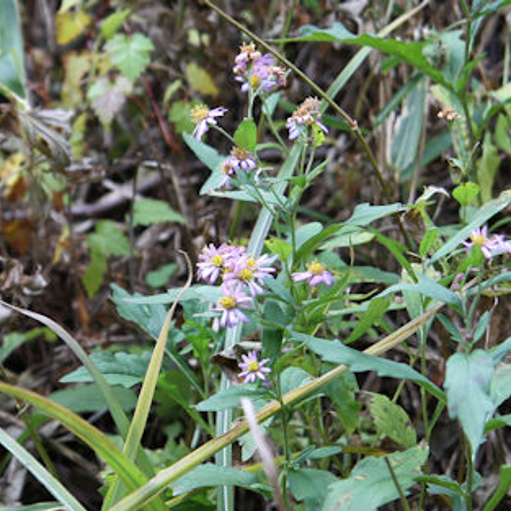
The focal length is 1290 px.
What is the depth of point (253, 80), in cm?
77.4
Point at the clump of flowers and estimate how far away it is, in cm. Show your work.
Position in the image: (234, 266)
Edge pixels: (198, 262), (275, 271)
Apparent size = sqrt((275 - 198)^2 + (271 - 262)^2) = 78 px
Physical size: about 4.3 cm
Distance from the camera = focal length * physical size / apparent size = 1290 * 4.3 / 78 = 71.1 cm
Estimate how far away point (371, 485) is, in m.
0.674
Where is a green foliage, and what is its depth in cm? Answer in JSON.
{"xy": [359, 505], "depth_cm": 65.5}
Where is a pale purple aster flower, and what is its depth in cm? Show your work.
Position in the image: (252, 271)
Edge pixels: (224, 279), (275, 268)
Apparent size = sqrt((275 - 224)^2 + (279 - 268)^2) = 52 px
Physical size: about 2.8 cm
Distance from the camera = focal length * physical size / apparent size = 1290 * 2.8 / 52 = 69.5 cm
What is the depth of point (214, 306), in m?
0.716
